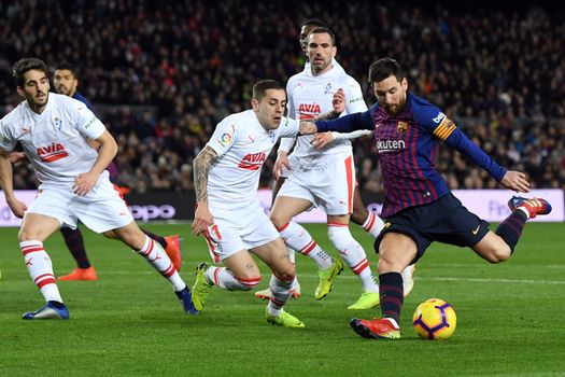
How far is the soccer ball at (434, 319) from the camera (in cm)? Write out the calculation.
Endpoints: (412, 319), (457, 319)
Actual span ≈ 31.1 cm
Apparent span = 457 - 412 = 45 px
Focal length ≈ 2320 px
Distance = focal length * actual span / apparent span = 2320 * 31.1 / 45 = 1603.4 cm
